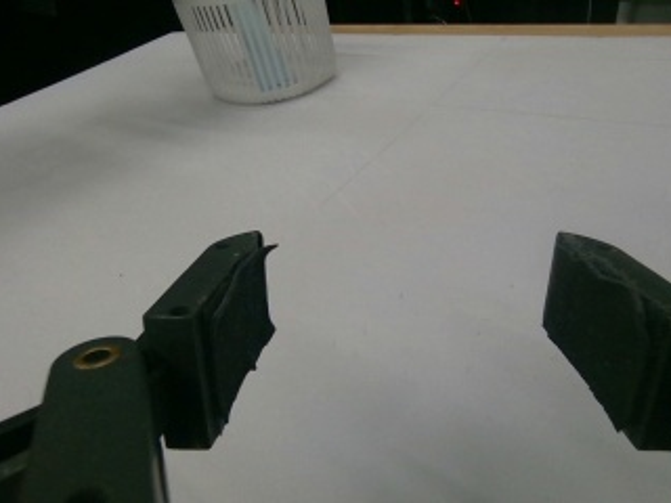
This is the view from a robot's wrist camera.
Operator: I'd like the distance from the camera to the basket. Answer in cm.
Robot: 35.5
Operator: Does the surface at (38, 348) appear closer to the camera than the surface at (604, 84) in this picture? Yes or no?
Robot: yes
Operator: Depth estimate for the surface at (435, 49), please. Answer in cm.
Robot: 41.5
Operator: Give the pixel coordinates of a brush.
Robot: no brush in view
